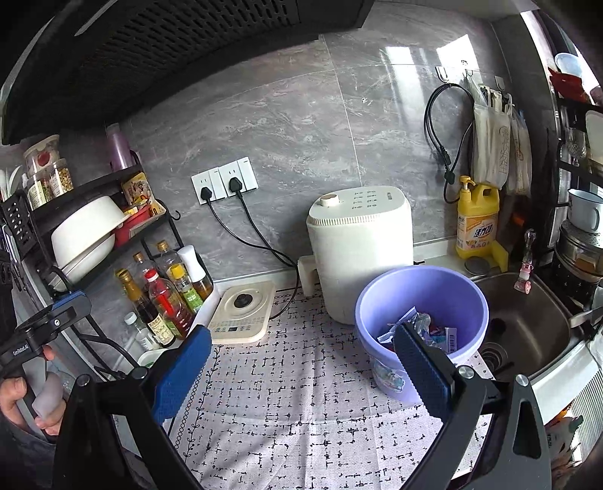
Operator: distance from camera to the spot at (237, 180) (m)? No need to be exact. Just the number.
Robot: 0.55
Operator: How far away does the yellow detergent bottle @ (476, 222) sit from the point where this was shot (m)? No need to be exact. Just the number.
Robot: 0.49
Operator: Camera-to-spot at (451, 271) range (m)? No need to be exact. Just the number.
Robot: 0.31
Operator: What's the depth of the spot at (359, 309) in this frame (m)? No need to be exact. Just the number.
Robot: 0.31
Operator: From the camera's point of view, which is nearer: the cream air fryer @ (358, 245) or the small cream induction cooker @ (242, 311)?
Robot: cream air fryer
Operator: Quick one: depth of the lilac plastic bucket @ (381, 301) (m)? No need to be exact. Just the number.
Robot: 0.36
